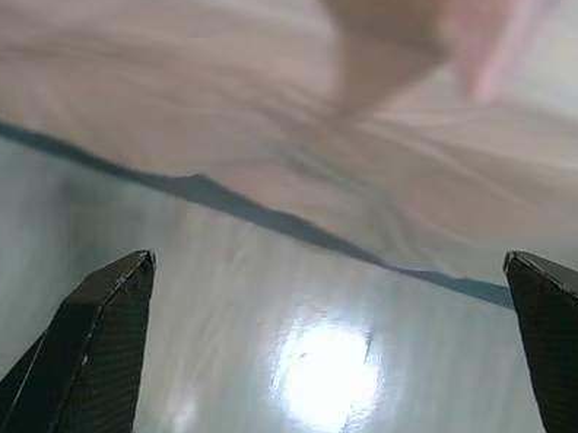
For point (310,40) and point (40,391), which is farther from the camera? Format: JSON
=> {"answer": "point (310,40)"}
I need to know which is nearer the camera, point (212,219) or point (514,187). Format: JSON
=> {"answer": "point (514,187)"}
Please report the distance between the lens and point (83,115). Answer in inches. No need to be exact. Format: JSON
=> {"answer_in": 16}
